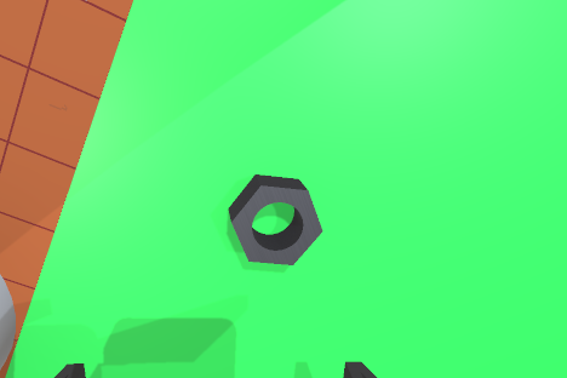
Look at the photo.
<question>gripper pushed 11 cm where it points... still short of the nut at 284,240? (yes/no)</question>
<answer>no</answer>
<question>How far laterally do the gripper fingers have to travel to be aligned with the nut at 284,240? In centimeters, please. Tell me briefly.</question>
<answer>Close to 2 cm to the right.</answer>
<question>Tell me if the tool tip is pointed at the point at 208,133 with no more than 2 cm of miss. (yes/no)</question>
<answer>no</answer>
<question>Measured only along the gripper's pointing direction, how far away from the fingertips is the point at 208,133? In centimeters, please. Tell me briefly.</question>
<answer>Around 5 cm to go.</answer>
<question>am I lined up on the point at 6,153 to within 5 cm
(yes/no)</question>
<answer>no</answer>
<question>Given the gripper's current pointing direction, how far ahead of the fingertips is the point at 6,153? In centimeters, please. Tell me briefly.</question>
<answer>5 cm ahead.</answer>
